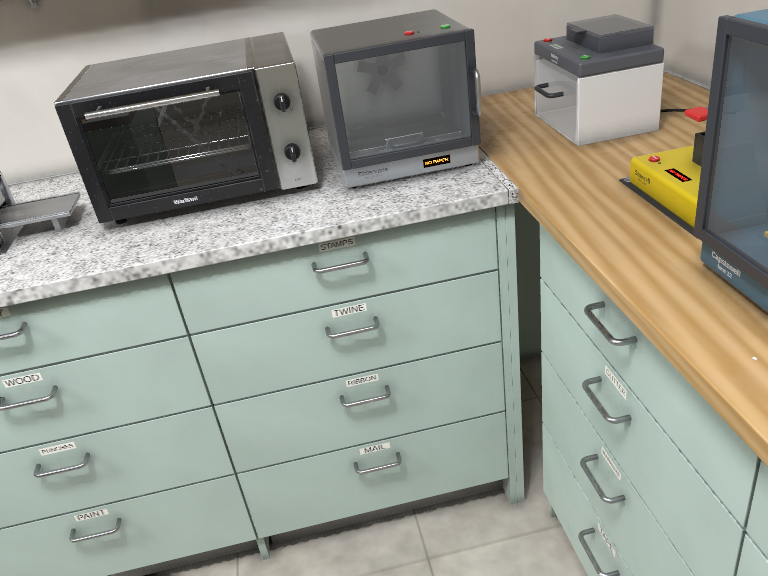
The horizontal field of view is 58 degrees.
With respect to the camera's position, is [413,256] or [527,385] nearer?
[413,256]

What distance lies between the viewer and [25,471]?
4.659 feet

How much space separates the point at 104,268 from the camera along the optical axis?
122.1 cm

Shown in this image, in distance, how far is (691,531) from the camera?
37.16 inches

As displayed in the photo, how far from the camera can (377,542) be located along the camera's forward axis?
171.0 centimetres

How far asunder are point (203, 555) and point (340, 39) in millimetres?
1270

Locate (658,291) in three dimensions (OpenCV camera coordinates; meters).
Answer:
(0.375, 0.005, 0.937)

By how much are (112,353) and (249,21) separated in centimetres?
83.2

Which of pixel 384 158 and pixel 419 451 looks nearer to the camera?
pixel 384 158

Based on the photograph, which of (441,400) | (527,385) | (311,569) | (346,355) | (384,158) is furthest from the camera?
(527,385)

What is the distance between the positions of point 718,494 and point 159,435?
3.491 feet

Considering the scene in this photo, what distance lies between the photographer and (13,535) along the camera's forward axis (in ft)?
4.911

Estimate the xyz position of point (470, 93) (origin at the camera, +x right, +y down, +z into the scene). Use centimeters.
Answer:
(16.5, -37.1, 131.0)

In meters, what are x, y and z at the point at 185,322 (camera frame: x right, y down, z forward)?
(-0.388, 0.067, 1.340)

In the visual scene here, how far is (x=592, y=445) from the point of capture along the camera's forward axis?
1257 millimetres

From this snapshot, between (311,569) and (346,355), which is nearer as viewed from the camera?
(346,355)

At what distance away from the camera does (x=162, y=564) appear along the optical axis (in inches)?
67.27

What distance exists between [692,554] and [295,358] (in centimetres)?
79.4

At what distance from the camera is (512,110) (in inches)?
66.00

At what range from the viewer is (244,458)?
4.965 ft

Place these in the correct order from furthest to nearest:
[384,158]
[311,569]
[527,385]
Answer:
[527,385] → [311,569] → [384,158]

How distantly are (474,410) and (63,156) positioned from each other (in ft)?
3.828

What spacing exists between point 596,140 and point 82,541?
1425 millimetres
